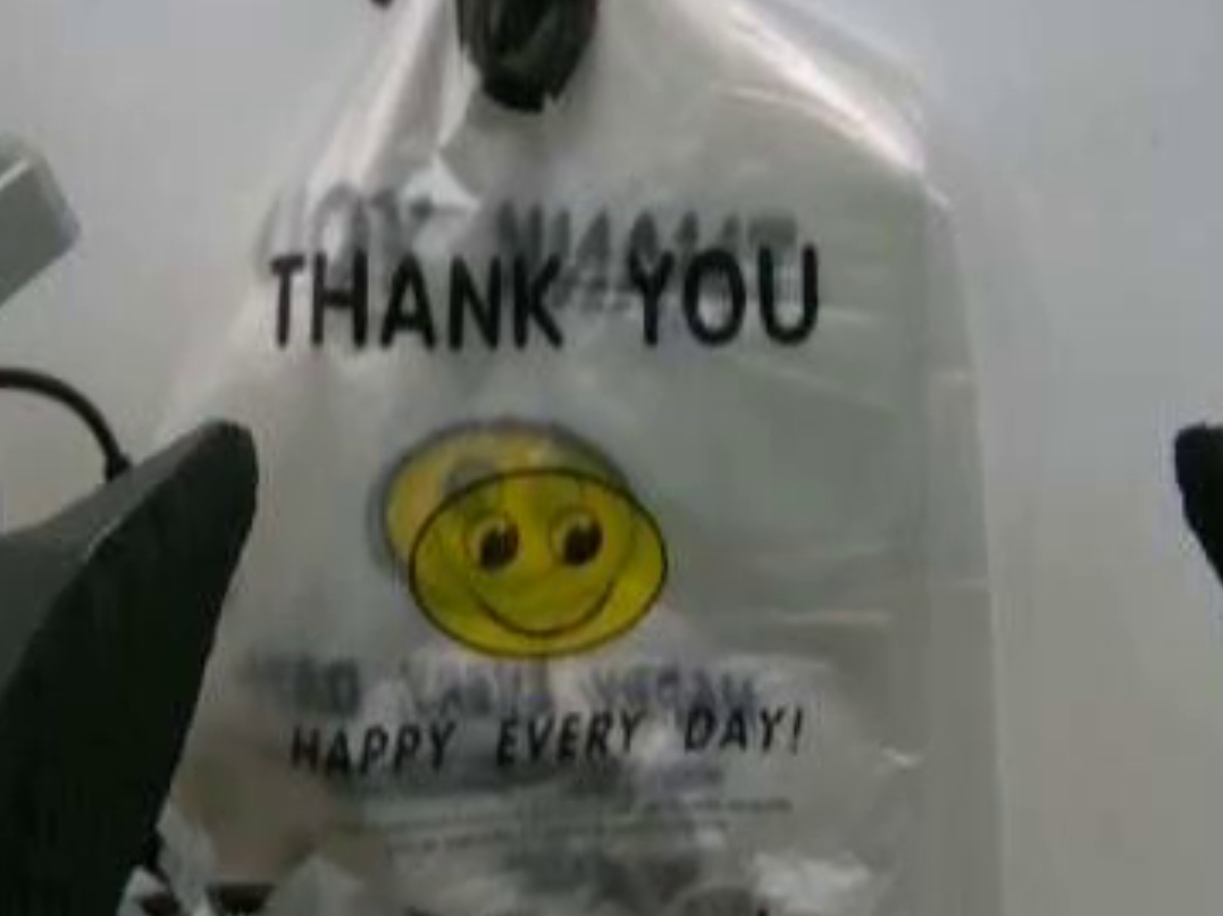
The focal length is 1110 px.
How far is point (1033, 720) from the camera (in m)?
0.45
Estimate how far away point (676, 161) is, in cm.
44.6
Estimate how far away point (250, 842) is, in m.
0.47
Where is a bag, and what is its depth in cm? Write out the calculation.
Position in the image: (594, 376)
Edges: (188, 377), (965, 370)
Apparent span = sqrt((965 - 188)^2 + (377 - 370)^2) = 777 px
Physical span: about 31.9 cm
Depth = focal length * physical span / apparent span = 1110 * 31.9 / 777 = 45.6 cm
